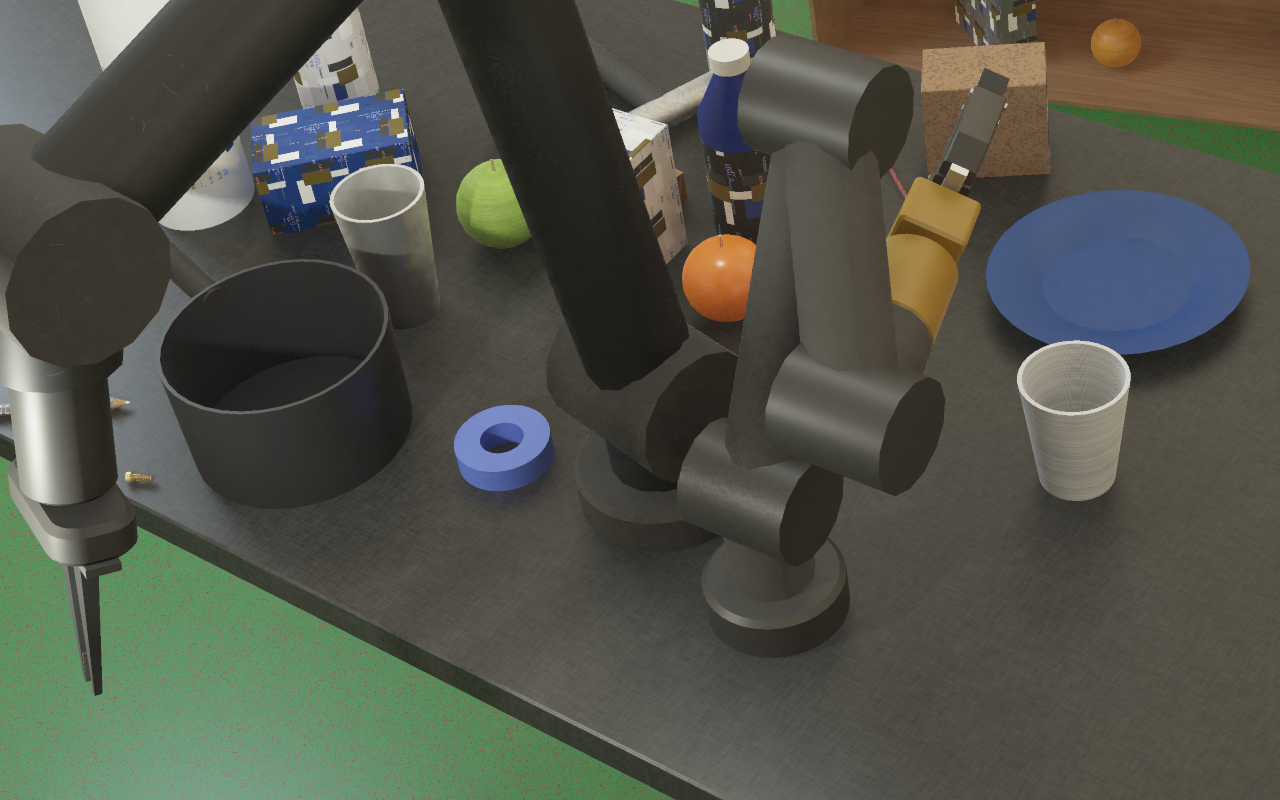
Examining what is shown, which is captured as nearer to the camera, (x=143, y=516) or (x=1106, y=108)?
(x=143, y=516)

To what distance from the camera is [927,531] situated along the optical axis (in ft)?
5.330

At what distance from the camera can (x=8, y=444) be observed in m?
1.845

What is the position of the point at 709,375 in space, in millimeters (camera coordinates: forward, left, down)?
(1578, -45, -16)

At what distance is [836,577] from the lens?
1.557m

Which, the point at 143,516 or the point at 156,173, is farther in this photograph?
the point at 143,516

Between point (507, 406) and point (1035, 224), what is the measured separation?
0.424 metres

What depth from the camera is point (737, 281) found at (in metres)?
1.775

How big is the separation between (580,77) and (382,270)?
1.497ft

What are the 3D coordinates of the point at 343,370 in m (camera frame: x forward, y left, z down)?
(1.836, 0.225, -0.022)

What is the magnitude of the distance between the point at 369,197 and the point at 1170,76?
184.7 cm

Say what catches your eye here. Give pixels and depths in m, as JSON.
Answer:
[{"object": "cup", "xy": [1075, 438], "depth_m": 1.576}, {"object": "plate", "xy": [1118, 271], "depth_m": 1.788}]

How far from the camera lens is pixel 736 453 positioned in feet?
4.900

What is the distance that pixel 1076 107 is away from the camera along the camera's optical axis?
3.393 meters

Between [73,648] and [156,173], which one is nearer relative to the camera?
[156,173]

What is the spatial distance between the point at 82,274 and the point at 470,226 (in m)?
0.676

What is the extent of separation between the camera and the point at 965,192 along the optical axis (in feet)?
4.944

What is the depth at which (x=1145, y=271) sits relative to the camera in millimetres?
1784
